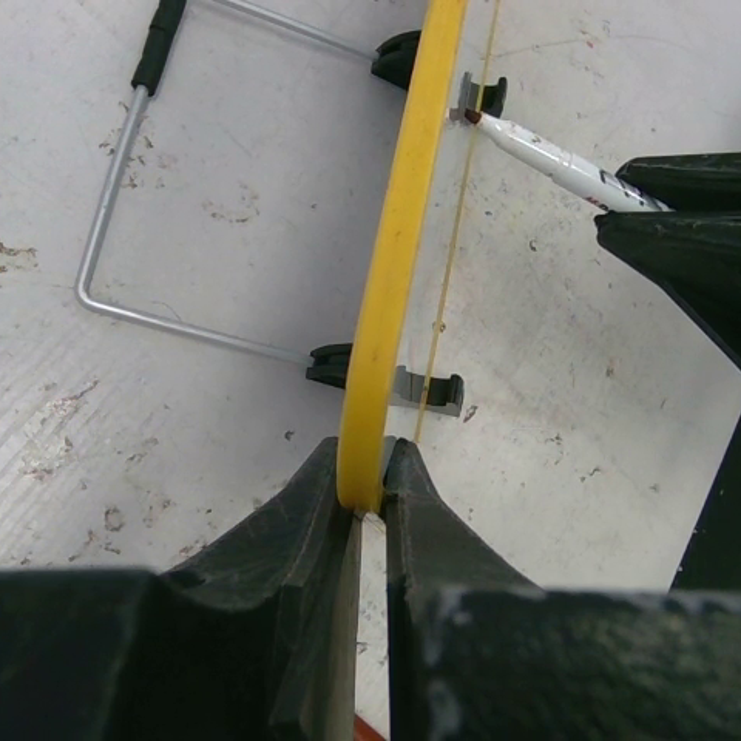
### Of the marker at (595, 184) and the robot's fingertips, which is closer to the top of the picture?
The marker at (595, 184).

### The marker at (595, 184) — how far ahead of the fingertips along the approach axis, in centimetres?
8.6 centimetres.

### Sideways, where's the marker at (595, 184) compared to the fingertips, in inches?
2.5 inches to the right.

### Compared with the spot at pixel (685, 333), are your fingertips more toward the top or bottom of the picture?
Bottom.

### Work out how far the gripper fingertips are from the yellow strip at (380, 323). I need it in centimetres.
6.4 centimetres.

